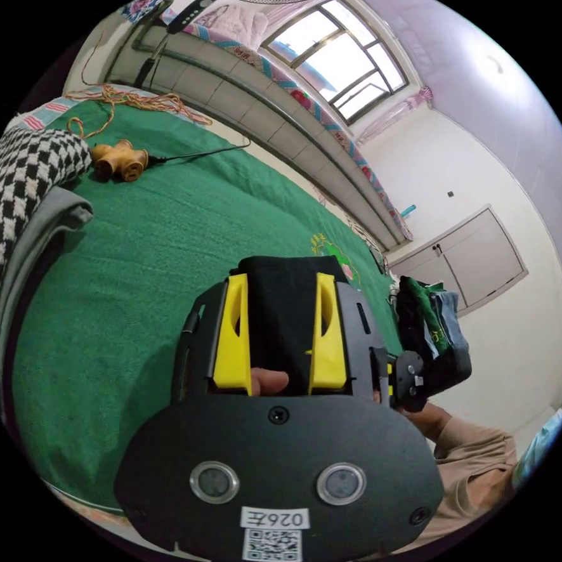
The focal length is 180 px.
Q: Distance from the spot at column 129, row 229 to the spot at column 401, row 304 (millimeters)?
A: 974 mm
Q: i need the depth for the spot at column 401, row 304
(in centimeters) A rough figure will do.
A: 74 cm
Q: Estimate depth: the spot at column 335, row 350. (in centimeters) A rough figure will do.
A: 7 cm
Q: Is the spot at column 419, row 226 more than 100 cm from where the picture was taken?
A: yes
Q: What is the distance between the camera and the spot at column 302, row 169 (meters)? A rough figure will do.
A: 1.08 m
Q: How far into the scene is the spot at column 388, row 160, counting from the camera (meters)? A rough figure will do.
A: 2.26 m
